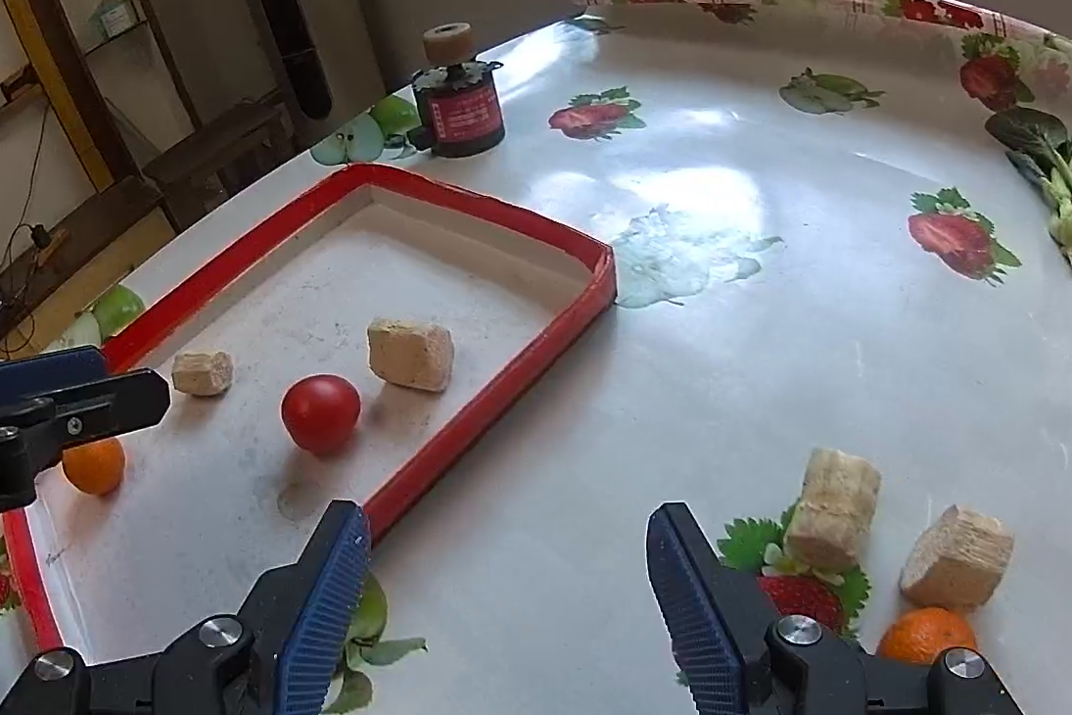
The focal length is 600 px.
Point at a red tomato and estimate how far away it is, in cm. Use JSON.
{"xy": [320, 414], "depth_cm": 23.7}
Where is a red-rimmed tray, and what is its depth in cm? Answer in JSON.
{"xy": [489, 414], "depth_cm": 23.4}
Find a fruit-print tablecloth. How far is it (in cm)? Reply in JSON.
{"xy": [832, 292], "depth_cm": 26.2}
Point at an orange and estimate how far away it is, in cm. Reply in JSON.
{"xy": [927, 637], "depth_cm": 12.9}
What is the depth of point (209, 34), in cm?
174.4
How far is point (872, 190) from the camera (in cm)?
31.0
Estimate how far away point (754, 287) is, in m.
0.274
